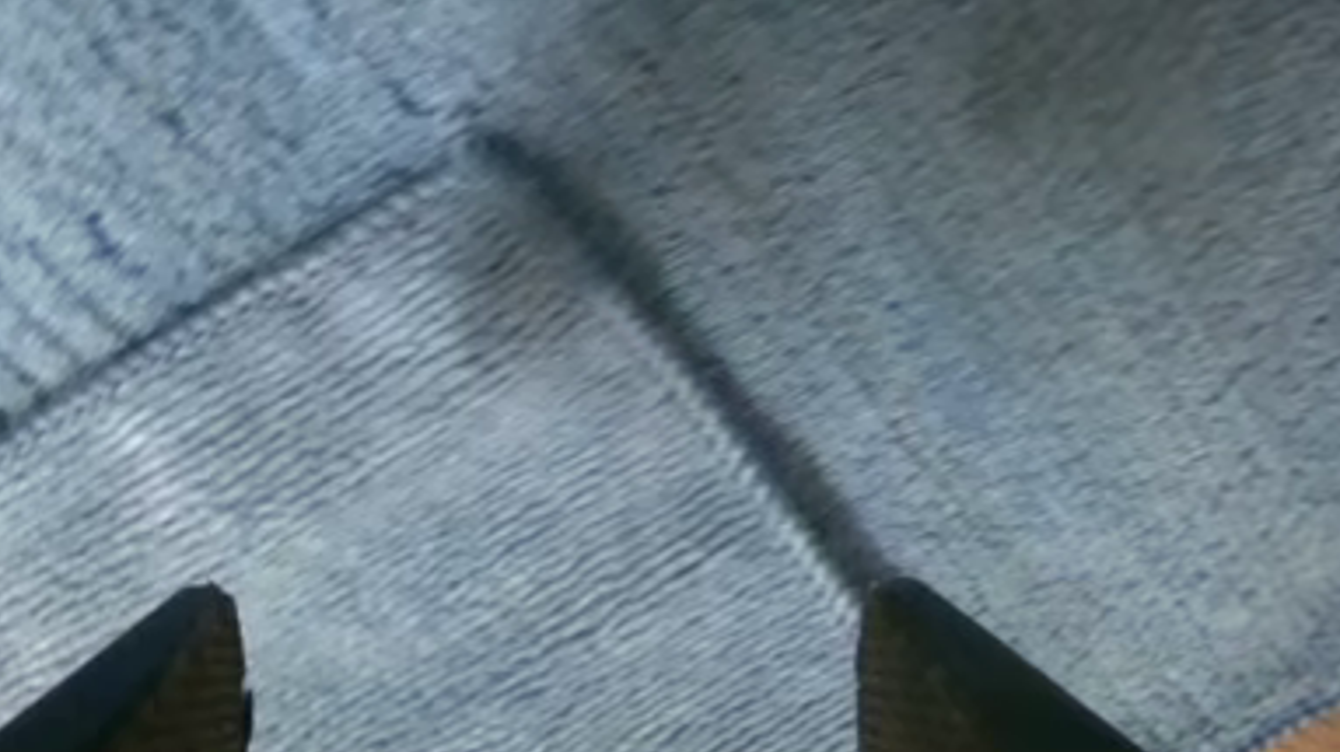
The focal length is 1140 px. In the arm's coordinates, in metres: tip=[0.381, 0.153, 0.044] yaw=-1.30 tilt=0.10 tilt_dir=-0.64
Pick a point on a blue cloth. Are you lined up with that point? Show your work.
Blue cloth: at (533, 141)
Where the gripper would land: (501, 372)
Gap right in the picture ≈ 0.003 m
Gap up in the picture ≈ 0.030 m
Picture right, in the arm's axes = (cos(yaw), sin(yaw)) = (cos(-1.30), sin(-1.30)) = (0.267, -0.964)
Picture up, in the arm's axes = (-sin(yaw), cos(yaw)) = (0.964, 0.267)
Move = gap right × picture right + gap up × picture up = 0.003 × (0.267, -0.964) + 0.030 × (0.964, 0.267) = (0.030, 0.005) m
Target = tip + move = (0.381, 0.153) + (0.030, 0.005) = (0.411, 0.158) m
Length of the move = √(0.030² + 0.005²) = 0.030 m
Lined up (within 0.02 m)? 0.030 ≥ 0.02, so no
